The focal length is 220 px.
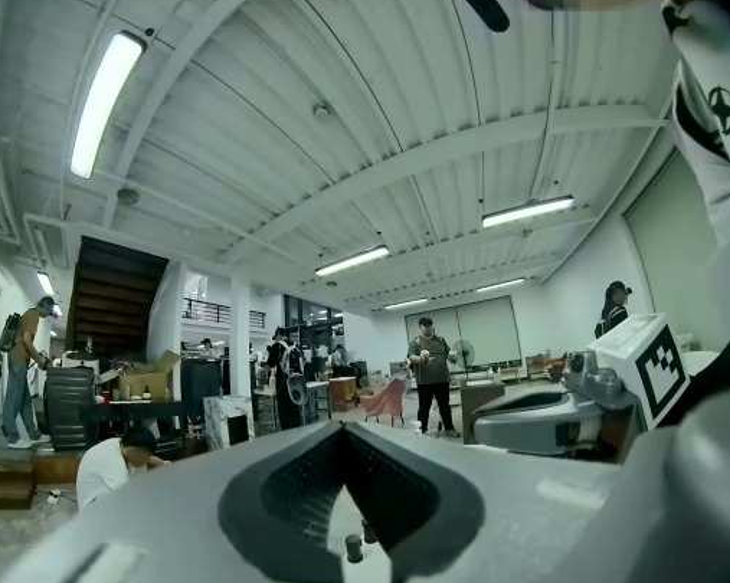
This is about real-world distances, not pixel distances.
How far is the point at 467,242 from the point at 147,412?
4469mm

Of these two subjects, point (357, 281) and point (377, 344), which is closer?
point (357, 281)

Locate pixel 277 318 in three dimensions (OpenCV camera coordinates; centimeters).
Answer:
(-239.8, 73.2, 559.6)

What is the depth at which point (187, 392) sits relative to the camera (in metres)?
2.061

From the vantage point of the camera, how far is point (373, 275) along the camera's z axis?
4.356 metres

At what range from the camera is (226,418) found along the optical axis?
1880 mm

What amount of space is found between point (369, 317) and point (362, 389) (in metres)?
1.735

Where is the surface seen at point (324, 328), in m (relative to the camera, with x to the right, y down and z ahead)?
(-1.003, 0.936, 5.301)

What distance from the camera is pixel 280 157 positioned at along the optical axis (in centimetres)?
167.3

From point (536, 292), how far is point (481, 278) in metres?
1.547

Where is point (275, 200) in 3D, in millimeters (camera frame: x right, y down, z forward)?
(-944, -1005, 2168)

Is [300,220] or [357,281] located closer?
[300,220]

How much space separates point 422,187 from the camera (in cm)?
229.8

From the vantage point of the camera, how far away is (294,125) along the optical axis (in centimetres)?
141.9

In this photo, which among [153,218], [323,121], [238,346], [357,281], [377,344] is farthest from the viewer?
[377,344]

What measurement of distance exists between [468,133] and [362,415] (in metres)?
4.749

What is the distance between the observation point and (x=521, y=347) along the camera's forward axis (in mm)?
4513

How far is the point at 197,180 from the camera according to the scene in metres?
1.619

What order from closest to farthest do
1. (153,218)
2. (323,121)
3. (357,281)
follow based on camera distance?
(323,121) < (153,218) < (357,281)

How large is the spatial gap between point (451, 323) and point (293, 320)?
13.136ft

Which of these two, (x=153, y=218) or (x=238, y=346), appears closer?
(x=153, y=218)

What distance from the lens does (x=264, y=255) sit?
10.405 feet

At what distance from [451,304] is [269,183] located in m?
4.630
